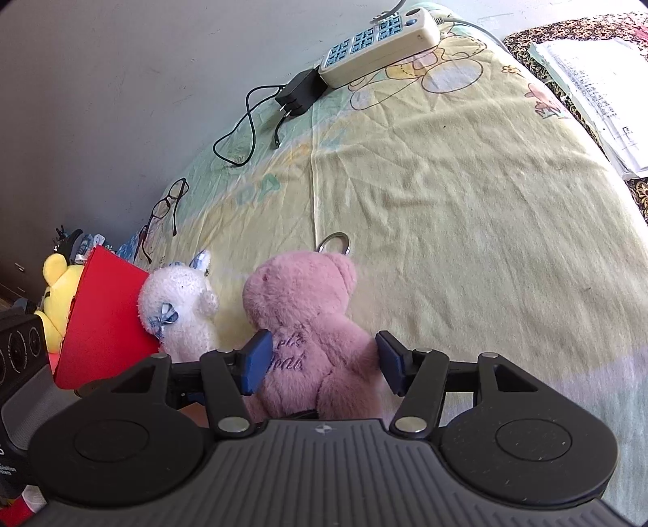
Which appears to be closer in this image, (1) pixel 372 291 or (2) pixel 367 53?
(1) pixel 372 291

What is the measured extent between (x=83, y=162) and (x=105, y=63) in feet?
1.155

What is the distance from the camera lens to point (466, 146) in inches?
7.37

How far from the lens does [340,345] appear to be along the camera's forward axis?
130mm

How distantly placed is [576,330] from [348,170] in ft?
0.703

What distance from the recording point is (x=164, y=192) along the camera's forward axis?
0.708 metres

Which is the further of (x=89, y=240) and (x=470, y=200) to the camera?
(x=89, y=240)

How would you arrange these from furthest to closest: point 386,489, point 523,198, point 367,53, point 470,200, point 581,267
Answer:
point 367,53 → point 470,200 → point 523,198 → point 581,267 → point 386,489

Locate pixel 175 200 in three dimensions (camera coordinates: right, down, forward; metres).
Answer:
(-0.320, -0.132, 0.581)

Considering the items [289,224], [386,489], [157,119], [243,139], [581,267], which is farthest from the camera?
[157,119]

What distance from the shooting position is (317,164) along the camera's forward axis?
28.8 centimetres

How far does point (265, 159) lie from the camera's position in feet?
1.243

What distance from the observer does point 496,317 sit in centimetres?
13.0

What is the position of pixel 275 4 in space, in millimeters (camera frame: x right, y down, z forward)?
(-87, -449, 377)

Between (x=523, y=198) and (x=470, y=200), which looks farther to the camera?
(x=470, y=200)

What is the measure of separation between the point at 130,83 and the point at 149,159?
0.226 metres

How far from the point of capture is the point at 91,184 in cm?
70.8

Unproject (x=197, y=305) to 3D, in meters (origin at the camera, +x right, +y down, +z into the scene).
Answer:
(-0.111, 0.037, 0.245)

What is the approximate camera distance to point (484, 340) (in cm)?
12.8

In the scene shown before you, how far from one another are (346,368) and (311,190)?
0.191 m

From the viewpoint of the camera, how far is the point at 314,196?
26.8cm

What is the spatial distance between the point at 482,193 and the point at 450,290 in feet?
0.212

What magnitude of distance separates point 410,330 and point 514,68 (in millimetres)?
244
